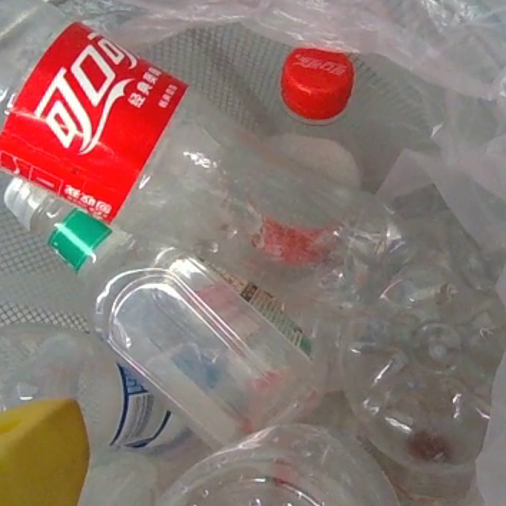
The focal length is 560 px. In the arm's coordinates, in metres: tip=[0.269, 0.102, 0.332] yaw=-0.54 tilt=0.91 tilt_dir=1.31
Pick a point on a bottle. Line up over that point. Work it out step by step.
Bottle: pixel (25, 361)
Where the gripper would land: (476, 450)
Error right in the picture ≈ -0.135 m
Error up in the picture ≈ 0.029 m
Picture right, in the arm's axes = (cos(yaw), sin(yaw)) = (cos(-0.54), sin(-0.54)) = (0.858, -0.514)
Picture up, in the arm's axes = (-sin(yaw), cos(yaw)) = (0.514, 0.858)
Move = error right × picture right + error up × picture up = -0.135 × (0.858, -0.514) + 0.029 × (0.514, 0.858) = (-0.101, 0.094) m
Target = tip + move = (0.269, 0.102) + (-0.101, 0.094) = (0.168, 0.196) m
Length of the move = √((-0.101)² + 0.094²) = 0.138 m
Lined up already (within 0.02 m)? 0.138 ≥ 0.02, so no
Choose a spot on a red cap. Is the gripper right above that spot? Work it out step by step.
Red cap: pixel (317, 78)
Where the gripper would land: (476, 450)
Error right in the picture ≈ -0.026 m
Error up in the picture ≈ 0.136 m
Picture right, in the arm's axes = (cos(yaw), sin(yaw)) = (cos(-0.54), sin(-0.54)) = (0.858, -0.514)
Picture up, in the arm's axes = (-sin(yaw), cos(yaw)) = (0.514, 0.858)
Move = error right × picture right + error up × picture up = -0.026 × (0.858, -0.514) + 0.136 × (0.514, 0.858) = (0.048, 0.130) m
Target = tip + move = (0.269, 0.102) + (0.048, 0.130) = (0.317, 0.232) m
Length of the move = √(0.048² + 0.130²) = 0.139 m
Lined up (within 0.02 m)? 0.139 ≥ 0.02, so no
